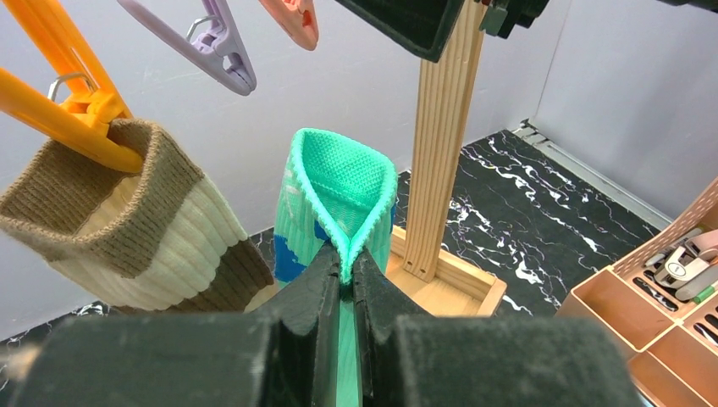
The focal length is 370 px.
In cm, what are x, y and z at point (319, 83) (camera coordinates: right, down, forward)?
(-4.7, -17.7, 52.6)

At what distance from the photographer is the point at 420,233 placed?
472 millimetres

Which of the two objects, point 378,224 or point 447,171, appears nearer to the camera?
point 378,224

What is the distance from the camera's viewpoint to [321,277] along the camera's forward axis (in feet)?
0.337

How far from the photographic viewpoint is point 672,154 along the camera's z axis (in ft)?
1.923

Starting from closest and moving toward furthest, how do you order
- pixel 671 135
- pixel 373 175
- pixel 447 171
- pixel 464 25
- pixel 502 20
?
pixel 502 20 → pixel 373 175 → pixel 464 25 → pixel 447 171 → pixel 671 135

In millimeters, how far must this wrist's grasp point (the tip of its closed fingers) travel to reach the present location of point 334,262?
32

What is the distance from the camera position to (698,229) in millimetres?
533

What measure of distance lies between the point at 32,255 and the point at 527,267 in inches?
27.23

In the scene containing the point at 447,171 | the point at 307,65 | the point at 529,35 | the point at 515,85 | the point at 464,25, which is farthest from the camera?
the point at 515,85

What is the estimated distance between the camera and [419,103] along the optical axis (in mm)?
344

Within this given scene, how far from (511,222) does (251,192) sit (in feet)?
1.410

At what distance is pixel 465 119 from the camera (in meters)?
0.332

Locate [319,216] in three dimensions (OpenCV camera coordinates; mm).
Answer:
(-12, 3, 132)

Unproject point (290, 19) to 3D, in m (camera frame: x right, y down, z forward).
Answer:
(-0.030, -0.092, 0.179)

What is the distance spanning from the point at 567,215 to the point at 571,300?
0.767 ft

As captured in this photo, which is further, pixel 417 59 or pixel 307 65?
pixel 417 59

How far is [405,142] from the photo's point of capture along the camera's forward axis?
2.219 ft

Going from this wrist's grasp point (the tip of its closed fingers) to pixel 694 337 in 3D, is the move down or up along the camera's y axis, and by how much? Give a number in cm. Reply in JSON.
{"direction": "down", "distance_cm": 11.7}

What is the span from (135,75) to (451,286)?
1.592 feet

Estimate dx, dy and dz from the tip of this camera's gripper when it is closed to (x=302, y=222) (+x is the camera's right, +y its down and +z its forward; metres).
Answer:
(-0.017, -0.012, -0.009)

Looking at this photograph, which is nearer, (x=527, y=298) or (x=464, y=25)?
(x=464, y=25)

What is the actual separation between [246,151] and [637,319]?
54.4cm

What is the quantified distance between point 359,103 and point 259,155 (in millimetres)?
176

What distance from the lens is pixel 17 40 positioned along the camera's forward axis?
350mm

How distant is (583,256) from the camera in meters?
0.553

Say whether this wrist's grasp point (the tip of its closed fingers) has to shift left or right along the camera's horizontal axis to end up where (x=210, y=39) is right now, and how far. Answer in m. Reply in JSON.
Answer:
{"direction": "left", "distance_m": 0.058}
